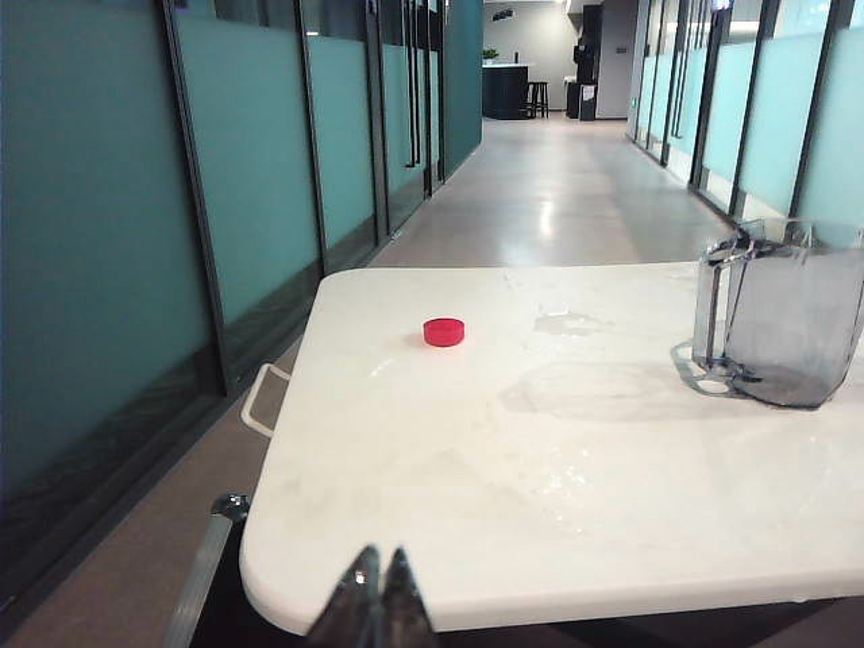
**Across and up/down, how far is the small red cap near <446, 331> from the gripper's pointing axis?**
You'd move 8 mm right and 155 mm down.

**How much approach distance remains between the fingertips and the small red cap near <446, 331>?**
That'd be 350 mm.

